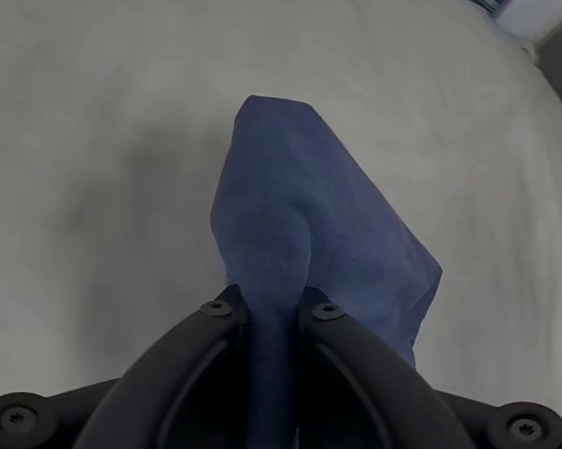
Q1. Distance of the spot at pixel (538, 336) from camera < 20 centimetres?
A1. No.

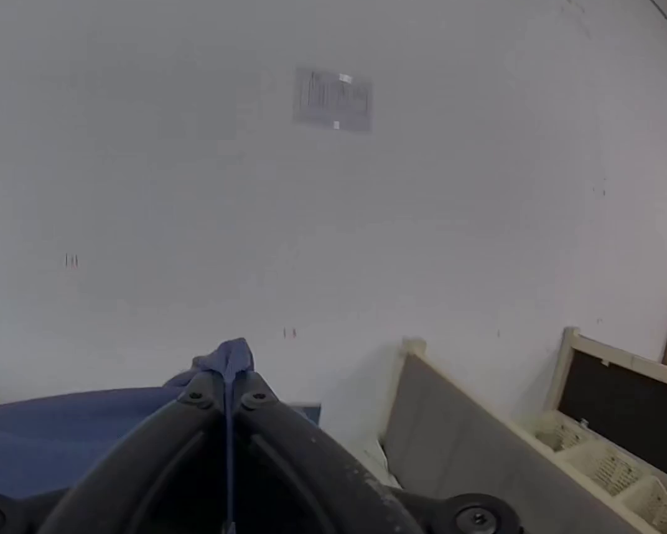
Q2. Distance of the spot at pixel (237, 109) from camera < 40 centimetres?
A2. No.

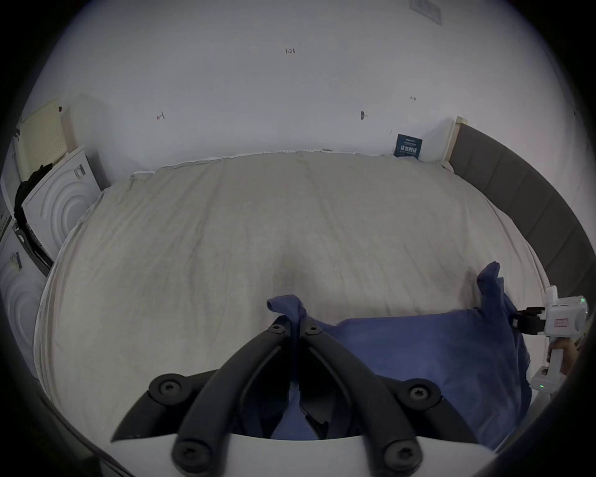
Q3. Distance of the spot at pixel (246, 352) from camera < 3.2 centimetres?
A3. No.

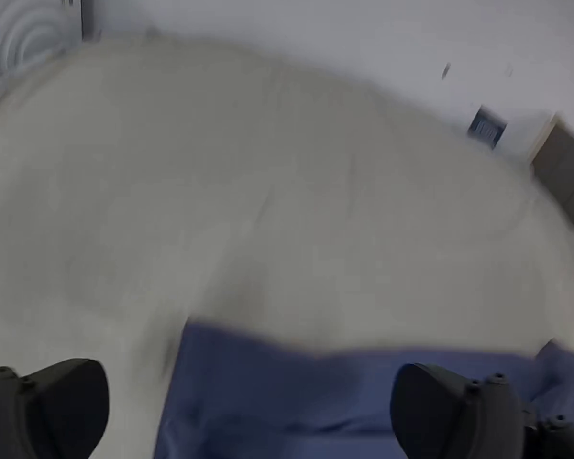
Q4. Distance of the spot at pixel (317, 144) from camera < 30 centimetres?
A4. No.

